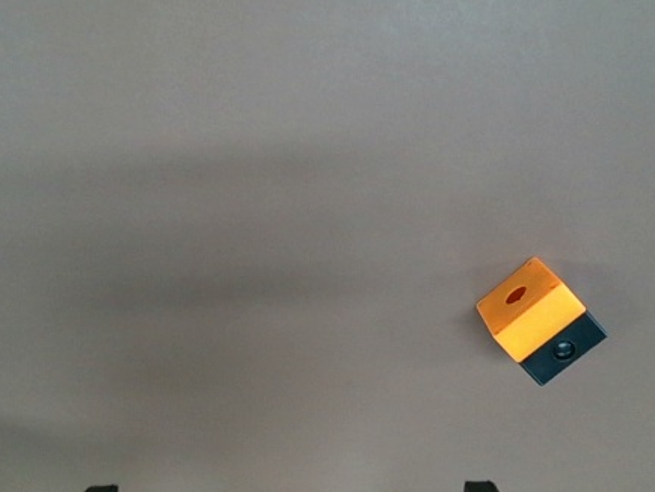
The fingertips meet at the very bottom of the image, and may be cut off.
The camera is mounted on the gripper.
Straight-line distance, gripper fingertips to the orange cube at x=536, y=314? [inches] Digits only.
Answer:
14.2
